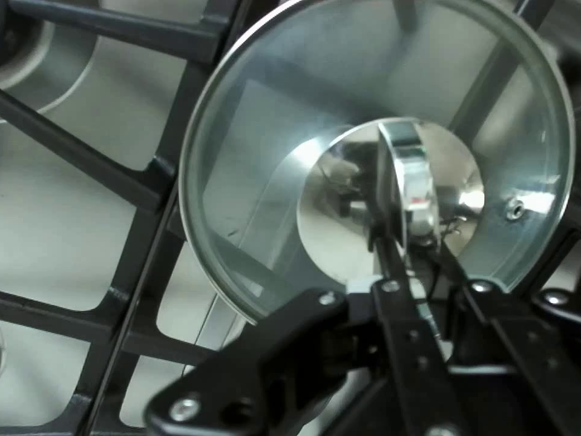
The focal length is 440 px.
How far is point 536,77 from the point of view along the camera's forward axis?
0.18 meters

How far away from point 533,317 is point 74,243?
11.00 inches

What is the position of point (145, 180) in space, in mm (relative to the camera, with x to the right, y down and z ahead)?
(-62, -16, 199)

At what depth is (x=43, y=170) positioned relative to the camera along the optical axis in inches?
10.89

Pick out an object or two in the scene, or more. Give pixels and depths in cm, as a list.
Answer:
- lid (353,152): 17.9 cm
- stovetop (57,230): 29.4 cm

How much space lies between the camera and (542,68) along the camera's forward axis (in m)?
0.18

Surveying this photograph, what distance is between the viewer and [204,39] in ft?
0.56

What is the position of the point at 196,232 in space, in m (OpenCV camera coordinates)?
(-0.040, 0.006, 0.197)

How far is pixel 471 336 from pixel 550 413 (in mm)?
41

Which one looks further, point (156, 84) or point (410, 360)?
point (156, 84)

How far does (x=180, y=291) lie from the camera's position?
0.977ft

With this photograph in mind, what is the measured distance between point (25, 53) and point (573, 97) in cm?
29.3

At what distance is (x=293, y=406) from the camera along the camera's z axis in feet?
0.34

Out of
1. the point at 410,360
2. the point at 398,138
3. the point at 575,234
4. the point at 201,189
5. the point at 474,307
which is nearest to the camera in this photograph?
the point at 410,360

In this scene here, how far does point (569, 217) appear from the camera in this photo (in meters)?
0.22

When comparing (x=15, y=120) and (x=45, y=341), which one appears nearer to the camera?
(x=15, y=120)

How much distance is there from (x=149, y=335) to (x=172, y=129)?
0.10m

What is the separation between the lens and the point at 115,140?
264 mm
